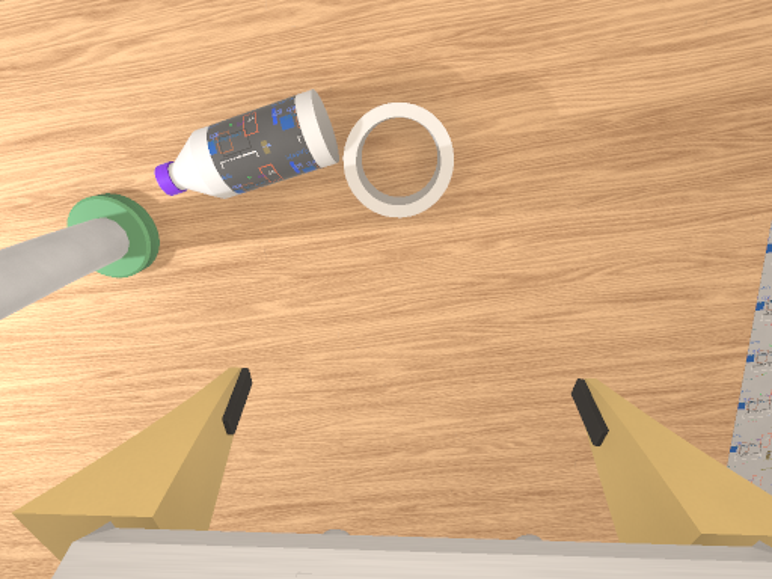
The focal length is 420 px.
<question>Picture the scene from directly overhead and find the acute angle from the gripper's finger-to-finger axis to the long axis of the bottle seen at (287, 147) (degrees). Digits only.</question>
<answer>19</answer>
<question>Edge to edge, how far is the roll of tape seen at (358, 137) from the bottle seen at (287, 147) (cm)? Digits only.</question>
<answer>0.7</answer>
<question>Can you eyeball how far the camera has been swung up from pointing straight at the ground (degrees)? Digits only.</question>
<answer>22</answer>
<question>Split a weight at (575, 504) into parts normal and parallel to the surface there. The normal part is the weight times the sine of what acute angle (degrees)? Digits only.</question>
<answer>90</answer>
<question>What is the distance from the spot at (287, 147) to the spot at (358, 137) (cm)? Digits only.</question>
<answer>6.2</answer>
